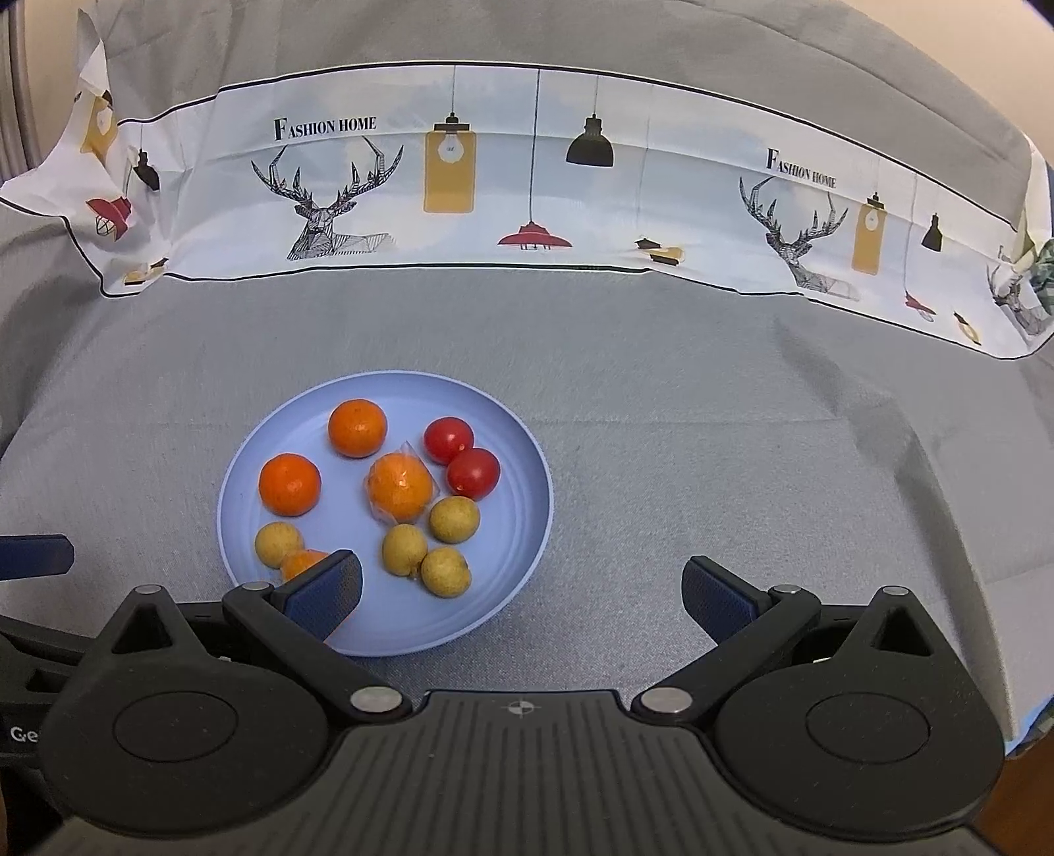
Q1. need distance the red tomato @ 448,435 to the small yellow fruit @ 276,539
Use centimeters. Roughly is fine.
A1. Best guess: 12 centimeters.

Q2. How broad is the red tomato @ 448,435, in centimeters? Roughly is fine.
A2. Just about 3 centimeters.

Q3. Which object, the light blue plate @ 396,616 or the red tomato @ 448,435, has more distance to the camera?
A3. The red tomato is more distant.

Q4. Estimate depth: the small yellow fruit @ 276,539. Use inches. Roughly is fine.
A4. Around 10 inches.

